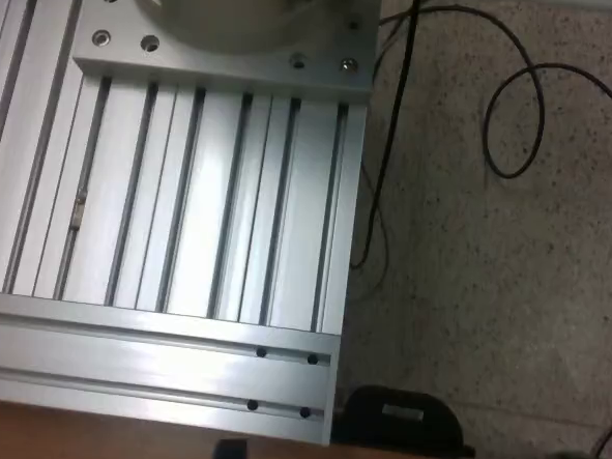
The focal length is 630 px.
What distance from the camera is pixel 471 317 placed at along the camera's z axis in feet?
3.688

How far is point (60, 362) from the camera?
0.354 meters

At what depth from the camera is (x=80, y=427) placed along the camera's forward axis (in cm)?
40.4

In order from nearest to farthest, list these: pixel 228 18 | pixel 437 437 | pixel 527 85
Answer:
pixel 228 18, pixel 437 437, pixel 527 85

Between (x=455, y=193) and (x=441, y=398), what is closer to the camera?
(x=441, y=398)

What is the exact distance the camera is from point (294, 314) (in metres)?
0.363

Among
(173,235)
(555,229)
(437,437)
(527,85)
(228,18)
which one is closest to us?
(228,18)

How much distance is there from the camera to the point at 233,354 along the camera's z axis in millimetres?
353

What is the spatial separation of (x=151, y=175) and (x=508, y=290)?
888 millimetres

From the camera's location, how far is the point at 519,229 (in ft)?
3.823

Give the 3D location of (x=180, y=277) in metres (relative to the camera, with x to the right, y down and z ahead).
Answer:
(-0.074, 0.028, 0.372)

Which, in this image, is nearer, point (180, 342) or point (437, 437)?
point (180, 342)

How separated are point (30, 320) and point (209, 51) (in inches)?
7.39

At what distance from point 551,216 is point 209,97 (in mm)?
929

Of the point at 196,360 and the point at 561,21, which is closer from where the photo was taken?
the point at 196,360

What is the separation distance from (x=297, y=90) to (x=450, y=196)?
85.1 cm

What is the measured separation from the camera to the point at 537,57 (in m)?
1.264

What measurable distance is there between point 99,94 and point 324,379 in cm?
22.2

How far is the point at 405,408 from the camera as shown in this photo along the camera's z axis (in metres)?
0.695

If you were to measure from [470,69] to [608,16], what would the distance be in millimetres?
303

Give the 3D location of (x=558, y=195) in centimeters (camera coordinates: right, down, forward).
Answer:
(46.5, -6.3, 118.2)

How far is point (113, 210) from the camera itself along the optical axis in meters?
0.378

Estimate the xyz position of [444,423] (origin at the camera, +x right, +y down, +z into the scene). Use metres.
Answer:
(0.148, 0.207, 0.682)
